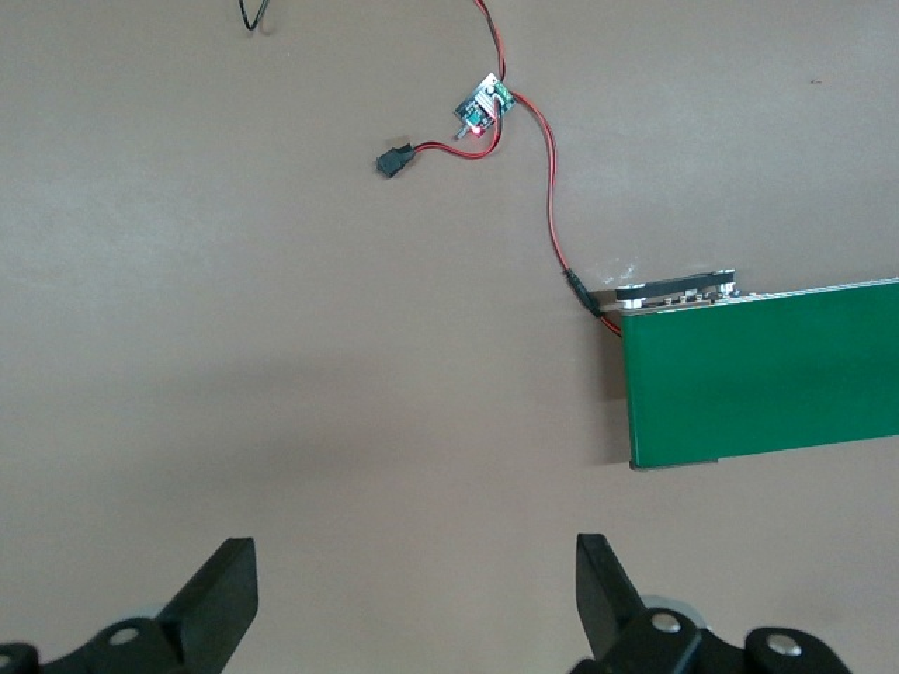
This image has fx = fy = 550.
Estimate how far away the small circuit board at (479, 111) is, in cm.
51.0
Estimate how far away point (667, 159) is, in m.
0.539
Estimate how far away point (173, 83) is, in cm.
52.6
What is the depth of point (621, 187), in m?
0.544
